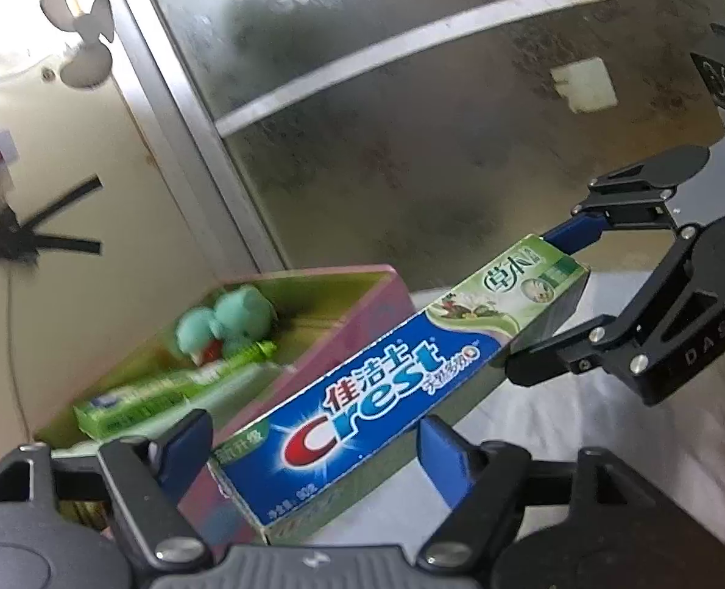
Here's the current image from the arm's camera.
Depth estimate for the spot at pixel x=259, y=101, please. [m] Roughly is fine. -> 0.57 m.
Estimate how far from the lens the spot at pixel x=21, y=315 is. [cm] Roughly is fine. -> Somewhere near 42 cm.
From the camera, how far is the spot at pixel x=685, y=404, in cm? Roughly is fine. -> It's roughly 22 cm from the lens.
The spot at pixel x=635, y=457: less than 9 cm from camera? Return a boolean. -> False
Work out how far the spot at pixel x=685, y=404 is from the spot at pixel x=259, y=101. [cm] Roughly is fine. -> roughly 58 cm
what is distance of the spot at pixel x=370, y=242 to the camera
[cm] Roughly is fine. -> Roughly 62 cm.
